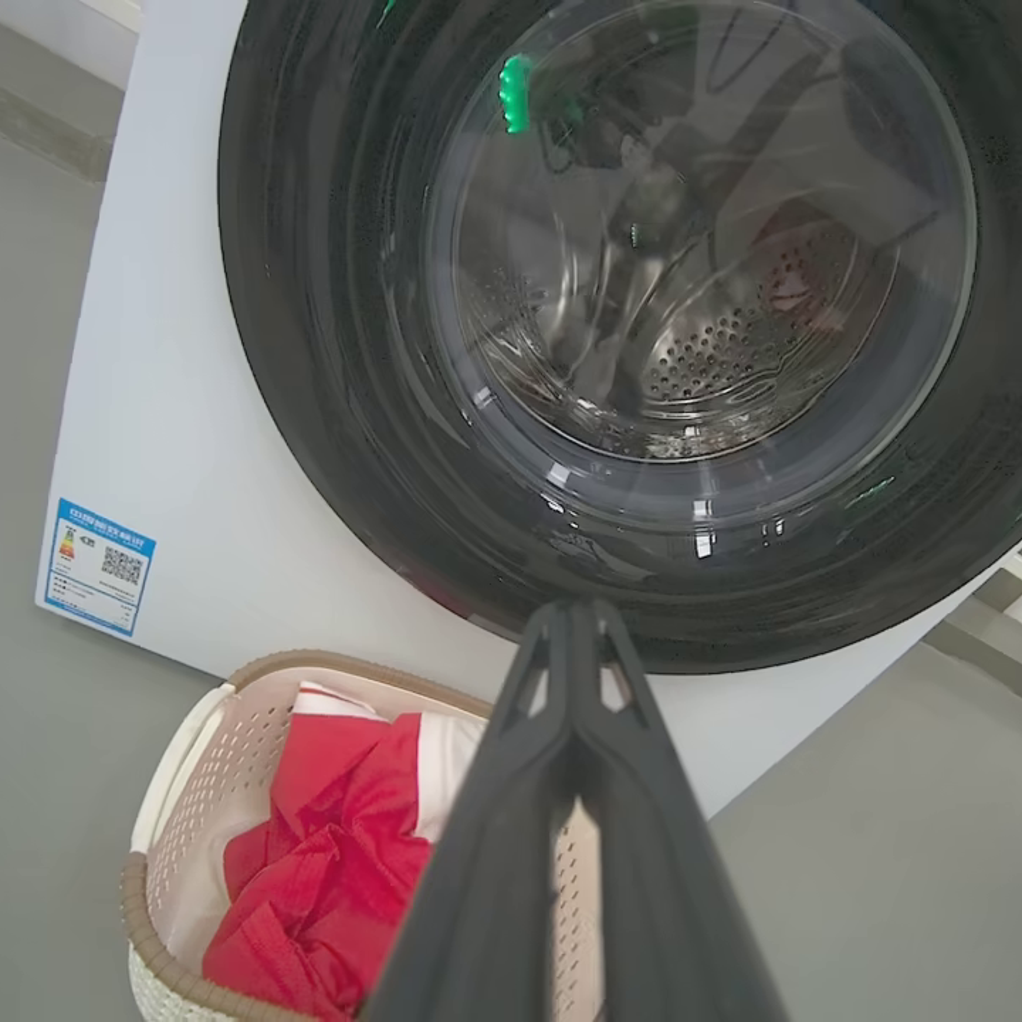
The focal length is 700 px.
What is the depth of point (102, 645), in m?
0.469
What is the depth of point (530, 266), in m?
0.380
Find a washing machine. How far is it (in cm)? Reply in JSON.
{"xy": [667, 307], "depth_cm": 39.3}
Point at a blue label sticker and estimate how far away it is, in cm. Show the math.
Location: (100, 551)
Edge pixels: (50, 556), (144, 580)
Apparent size = √((144 − 50)² + (580 − 556)²) = 97 px
Physical size ≈ 6.4 cm
Depth = focal length × physical size / apparent size = 700 × 6.4 / 97 = 46.2 cm
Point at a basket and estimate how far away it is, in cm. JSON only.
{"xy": [213, 778], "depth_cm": 38.9}
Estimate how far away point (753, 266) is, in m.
0.378
